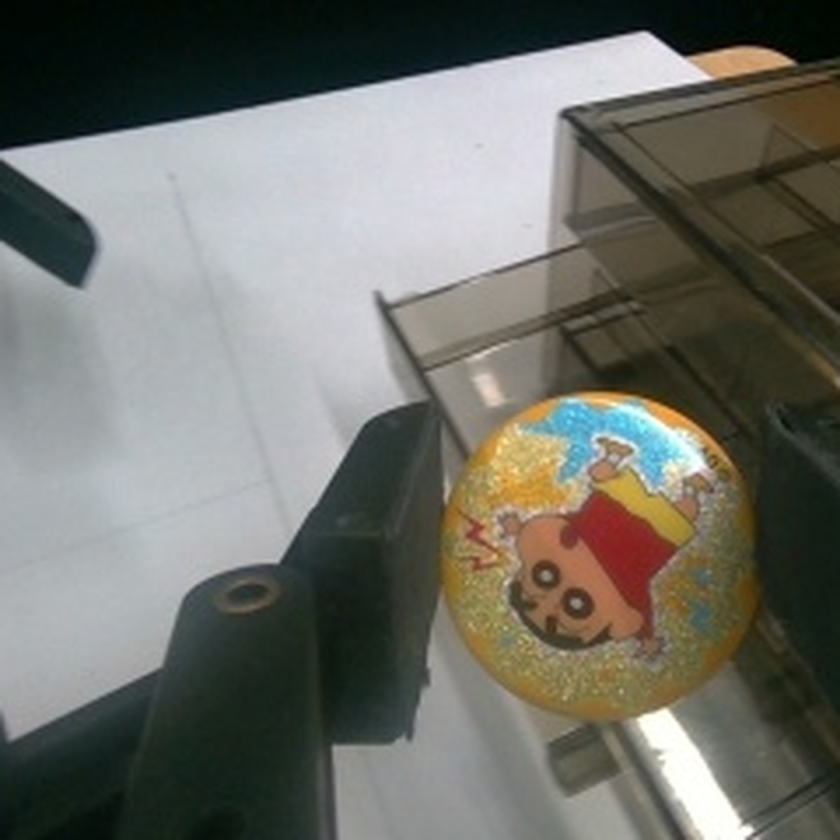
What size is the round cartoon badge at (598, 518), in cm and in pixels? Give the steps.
Physical span ~ 3.7 cm
Edges: (598, 393), (598, 719)
Span in pixels = 719 - 393 = 326 px
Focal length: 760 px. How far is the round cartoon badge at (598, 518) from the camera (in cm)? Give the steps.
Depth = focal length * physical span / span in pixels = 760 * 3.7 / 326 = 8.6 cm
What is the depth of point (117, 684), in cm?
19.5
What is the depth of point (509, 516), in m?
0.086
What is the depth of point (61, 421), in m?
0.252
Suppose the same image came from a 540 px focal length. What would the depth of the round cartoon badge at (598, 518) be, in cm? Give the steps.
Depth = focal length * physical span / span in pixels = 540 * 3.7 / 326 = 6.1 cm
